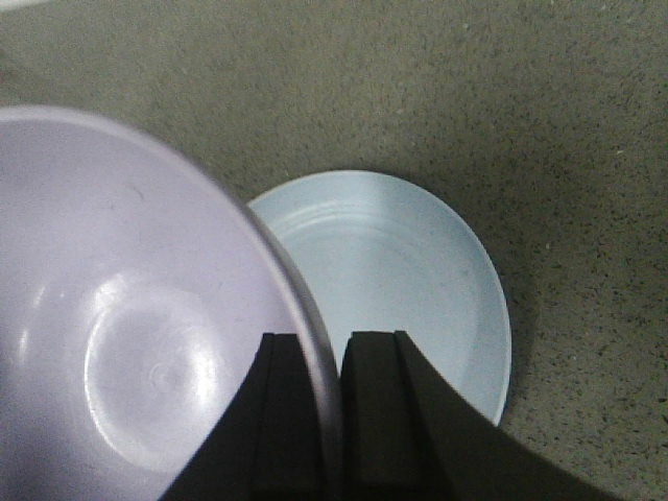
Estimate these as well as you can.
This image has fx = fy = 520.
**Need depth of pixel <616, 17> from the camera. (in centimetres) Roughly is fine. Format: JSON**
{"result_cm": 34}

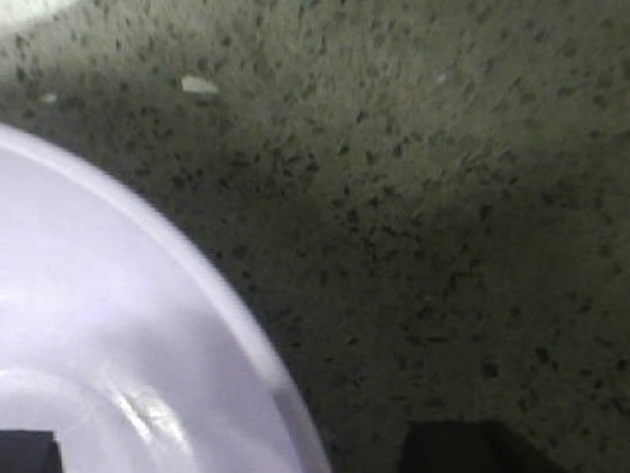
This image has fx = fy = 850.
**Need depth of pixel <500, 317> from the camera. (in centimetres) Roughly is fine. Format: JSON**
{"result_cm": 15}

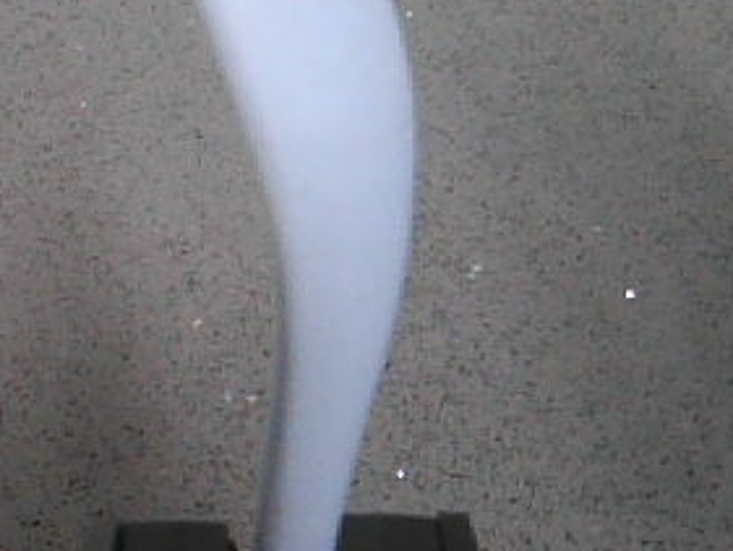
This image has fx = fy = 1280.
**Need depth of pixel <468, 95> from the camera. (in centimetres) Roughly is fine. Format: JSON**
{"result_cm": 56}

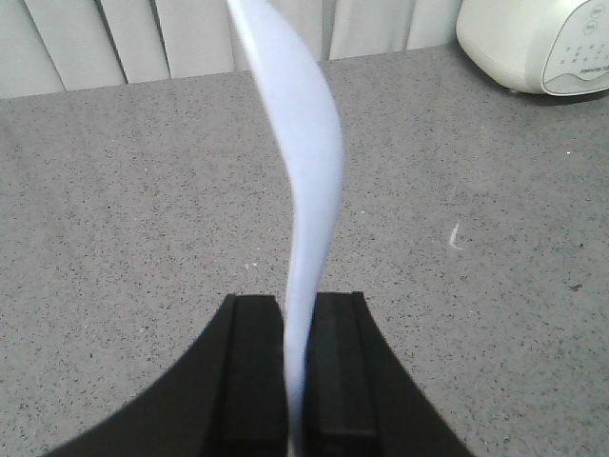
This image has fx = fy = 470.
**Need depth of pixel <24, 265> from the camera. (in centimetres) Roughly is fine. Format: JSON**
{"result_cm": 46}

